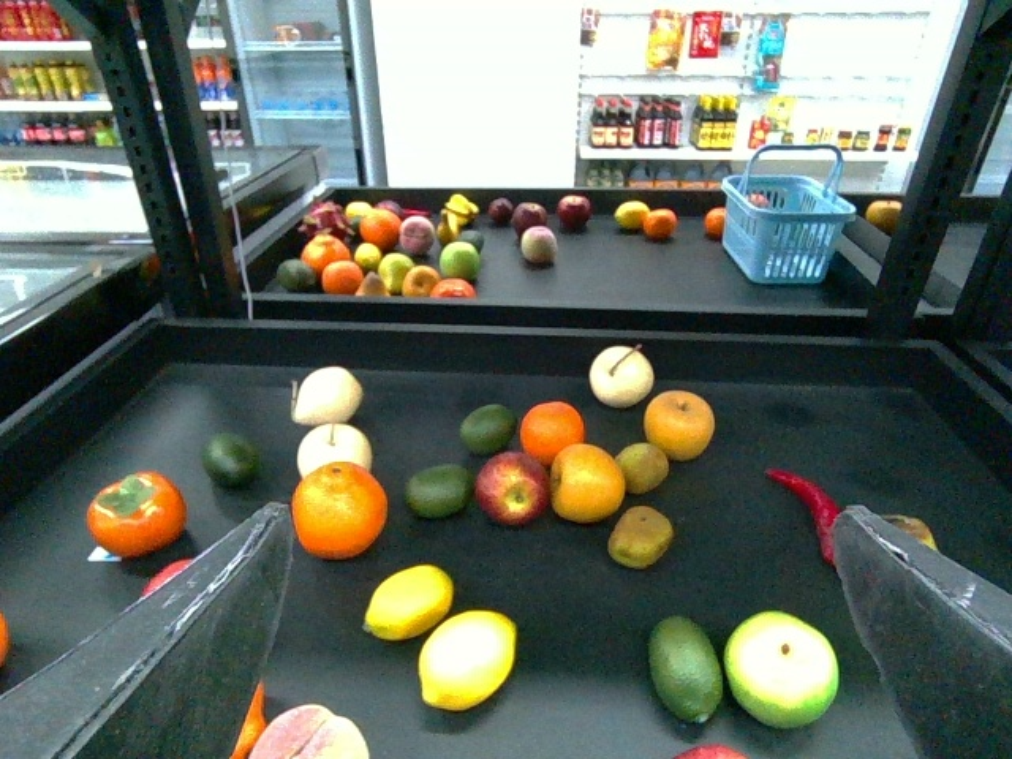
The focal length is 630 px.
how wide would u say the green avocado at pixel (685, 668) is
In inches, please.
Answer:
approx. 2.2 in
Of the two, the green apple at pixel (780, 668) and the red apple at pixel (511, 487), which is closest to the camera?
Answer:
the green apple
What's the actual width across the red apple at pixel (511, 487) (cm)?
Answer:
approx. 8.1 cm
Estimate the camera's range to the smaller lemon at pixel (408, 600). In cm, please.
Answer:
approx. 56.0 cm
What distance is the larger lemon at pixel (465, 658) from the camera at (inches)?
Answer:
approx. 20.0 in
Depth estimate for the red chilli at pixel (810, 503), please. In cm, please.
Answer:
approx. 72.0 cm
